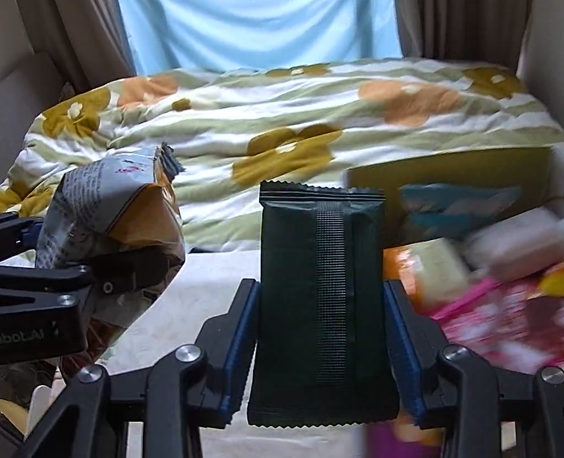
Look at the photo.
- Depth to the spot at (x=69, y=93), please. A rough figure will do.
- 1.30 m
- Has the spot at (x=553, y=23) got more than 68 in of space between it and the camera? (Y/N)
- N
